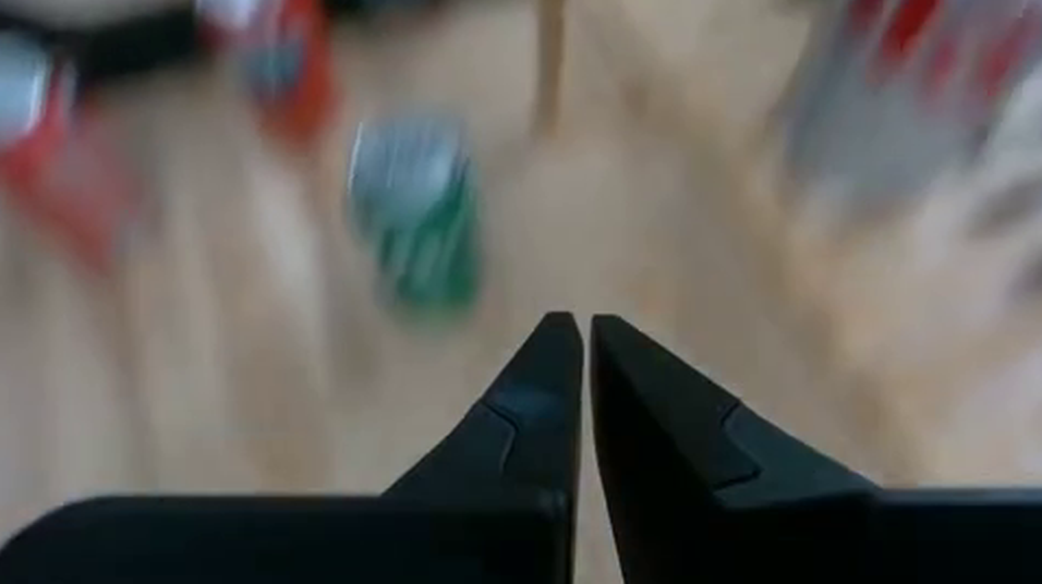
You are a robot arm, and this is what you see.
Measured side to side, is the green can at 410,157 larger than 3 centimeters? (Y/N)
Y
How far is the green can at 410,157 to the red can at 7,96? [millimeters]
209
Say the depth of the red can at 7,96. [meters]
0.351
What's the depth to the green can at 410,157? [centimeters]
33.2
